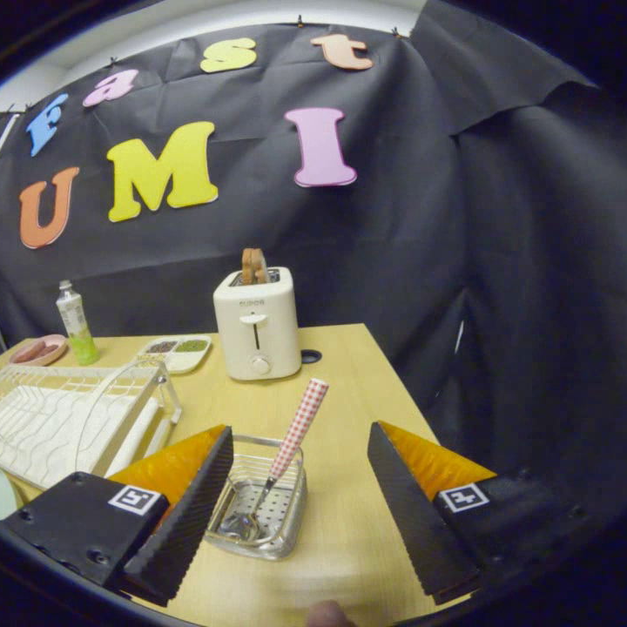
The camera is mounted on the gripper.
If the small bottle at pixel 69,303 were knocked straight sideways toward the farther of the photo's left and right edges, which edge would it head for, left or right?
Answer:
right
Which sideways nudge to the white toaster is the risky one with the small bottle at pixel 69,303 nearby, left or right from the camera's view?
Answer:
left
